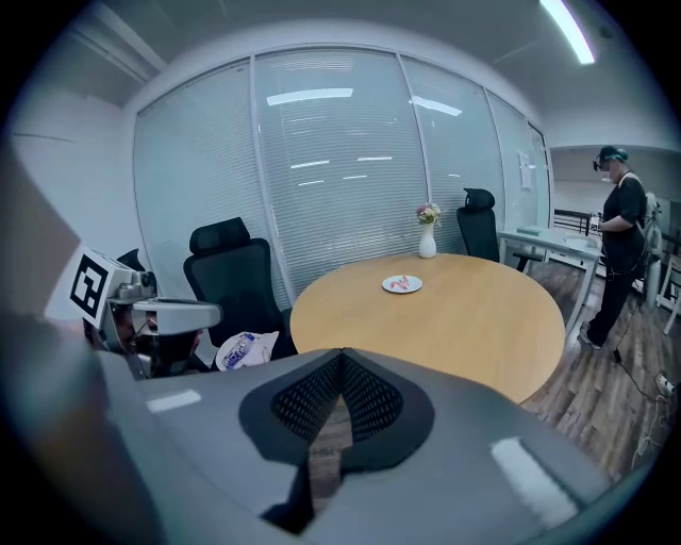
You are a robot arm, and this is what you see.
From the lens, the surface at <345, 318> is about 46.6 centimetres away.
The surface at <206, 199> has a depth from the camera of 77.5 centimetres.
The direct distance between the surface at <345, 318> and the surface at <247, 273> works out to 65.3 centimetres.
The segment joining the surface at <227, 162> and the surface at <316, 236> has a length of 73.5 centimetres.
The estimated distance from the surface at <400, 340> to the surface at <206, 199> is 122.5 centimetres.
